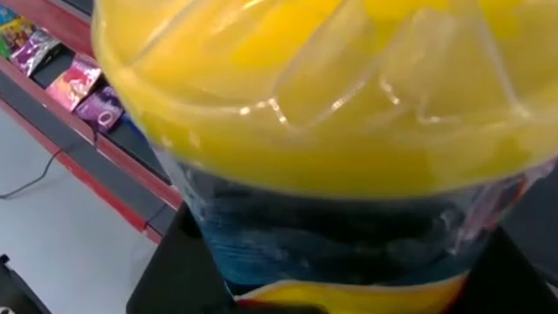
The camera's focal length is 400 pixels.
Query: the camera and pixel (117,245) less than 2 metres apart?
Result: Yes
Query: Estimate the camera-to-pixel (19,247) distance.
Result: 1.30 metres
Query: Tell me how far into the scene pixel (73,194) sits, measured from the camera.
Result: 1.36 metres
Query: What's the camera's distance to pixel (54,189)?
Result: 1.38 metres
